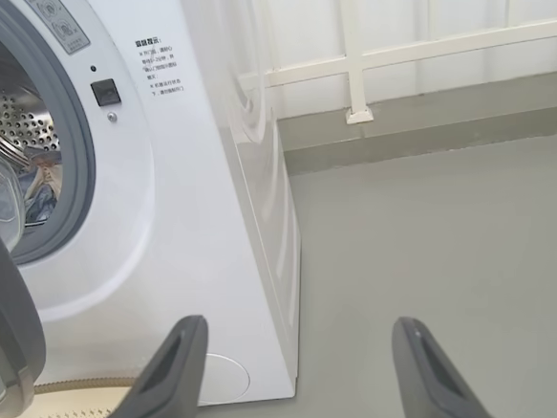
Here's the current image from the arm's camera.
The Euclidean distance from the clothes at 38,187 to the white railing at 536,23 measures 123.8 centimeters.
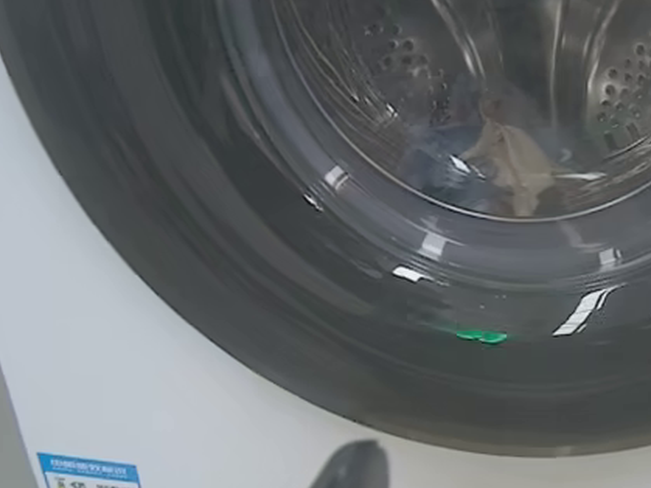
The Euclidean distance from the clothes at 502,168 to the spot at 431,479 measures 23.2 centimeters.
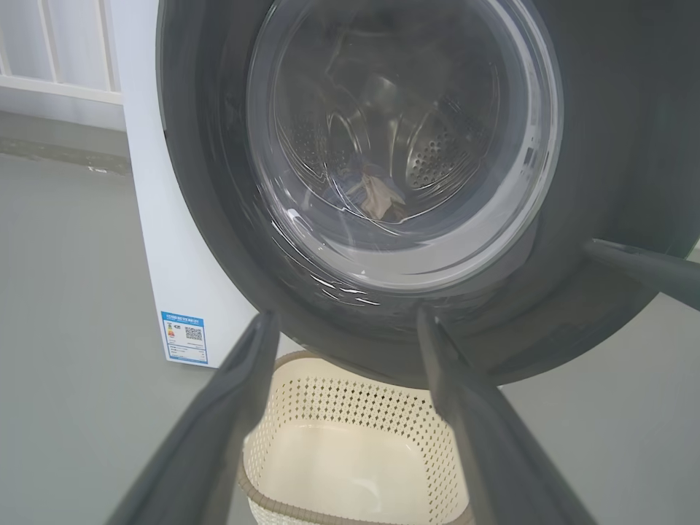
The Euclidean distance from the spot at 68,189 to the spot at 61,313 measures 63.1 centimeters.
